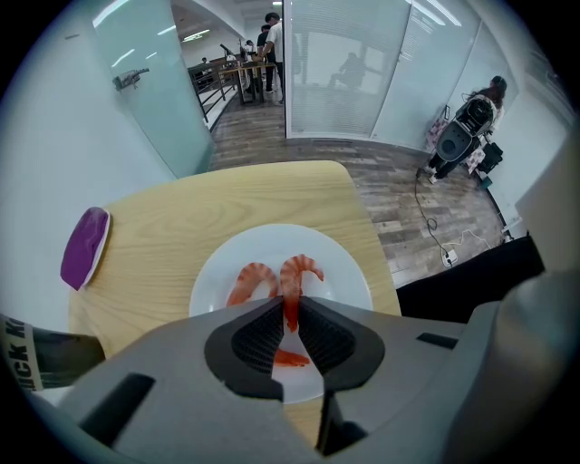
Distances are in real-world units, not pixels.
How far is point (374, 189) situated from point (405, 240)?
529 mm

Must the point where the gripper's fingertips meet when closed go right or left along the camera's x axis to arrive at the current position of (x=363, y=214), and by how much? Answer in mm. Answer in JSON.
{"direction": "right", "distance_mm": 84}

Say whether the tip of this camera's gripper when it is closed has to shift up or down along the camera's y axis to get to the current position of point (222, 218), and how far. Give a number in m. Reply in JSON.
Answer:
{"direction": "up", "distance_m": 0.066}

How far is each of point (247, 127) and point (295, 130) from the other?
73.9 centimetres

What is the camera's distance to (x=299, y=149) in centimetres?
134.0

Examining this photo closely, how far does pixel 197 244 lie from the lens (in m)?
0.137

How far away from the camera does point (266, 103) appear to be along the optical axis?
203.1 cm

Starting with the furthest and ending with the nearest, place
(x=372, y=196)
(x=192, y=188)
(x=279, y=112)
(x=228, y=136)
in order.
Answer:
(x=279, y=112) → (x=228, y=136) → (x=372, y=196) → (x=192, y=188)

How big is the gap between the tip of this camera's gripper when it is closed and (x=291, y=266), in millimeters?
24

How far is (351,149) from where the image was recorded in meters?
1.387

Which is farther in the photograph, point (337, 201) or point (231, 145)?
point (231, 145)

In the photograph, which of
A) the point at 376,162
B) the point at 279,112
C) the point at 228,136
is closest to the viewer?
the point at 376,162

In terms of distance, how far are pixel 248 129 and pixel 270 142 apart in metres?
0.520

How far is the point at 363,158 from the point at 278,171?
1593 millimetres

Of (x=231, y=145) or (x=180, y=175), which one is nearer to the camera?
(x=180, y=175)

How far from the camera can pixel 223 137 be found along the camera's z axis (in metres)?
1.493

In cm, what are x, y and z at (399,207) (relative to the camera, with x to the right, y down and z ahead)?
(100.1, -20.1, 105.4)

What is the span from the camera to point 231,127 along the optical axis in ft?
5.274

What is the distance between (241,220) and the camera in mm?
151

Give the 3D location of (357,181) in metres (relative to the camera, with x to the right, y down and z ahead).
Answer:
(0.632, -0.451, 1.167)

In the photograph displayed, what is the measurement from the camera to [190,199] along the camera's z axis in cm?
16.4

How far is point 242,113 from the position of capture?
1831mm

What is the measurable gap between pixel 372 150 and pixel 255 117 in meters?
1.757

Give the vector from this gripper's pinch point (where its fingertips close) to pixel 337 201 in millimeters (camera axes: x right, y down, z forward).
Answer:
(52, -89, 56)

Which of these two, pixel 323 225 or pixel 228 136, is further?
pixel 228 136

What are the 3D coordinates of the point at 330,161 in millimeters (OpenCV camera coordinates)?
(65, -110, 202)

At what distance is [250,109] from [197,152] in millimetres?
1708
